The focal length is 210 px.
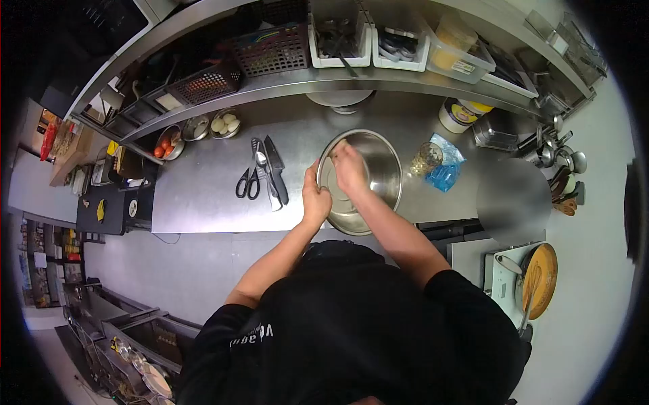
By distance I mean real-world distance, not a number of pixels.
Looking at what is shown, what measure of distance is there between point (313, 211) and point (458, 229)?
516 millimetres

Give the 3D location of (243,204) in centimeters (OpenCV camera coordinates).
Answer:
(-27.4, -2.7, 67.7)

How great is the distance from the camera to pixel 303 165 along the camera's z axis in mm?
682

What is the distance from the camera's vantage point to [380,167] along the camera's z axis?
732 millimetres

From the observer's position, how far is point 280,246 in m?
0.405

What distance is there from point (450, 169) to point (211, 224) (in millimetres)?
872

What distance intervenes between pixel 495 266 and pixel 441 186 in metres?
0.342

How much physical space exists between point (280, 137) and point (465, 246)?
2.485 feet

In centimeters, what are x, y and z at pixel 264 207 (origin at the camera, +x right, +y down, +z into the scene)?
(-19.6, -1.3, 67.3)

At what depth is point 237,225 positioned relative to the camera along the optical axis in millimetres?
679

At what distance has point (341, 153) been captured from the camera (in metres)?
0.471

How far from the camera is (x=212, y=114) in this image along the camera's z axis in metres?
0.690

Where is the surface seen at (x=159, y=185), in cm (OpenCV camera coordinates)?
(-75.5, -12.3, 72.7)

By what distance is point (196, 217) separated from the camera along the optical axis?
685mm

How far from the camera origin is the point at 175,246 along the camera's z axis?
58.83 inches

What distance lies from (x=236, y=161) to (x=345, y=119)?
42.7 cm

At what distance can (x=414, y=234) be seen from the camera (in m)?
0.375
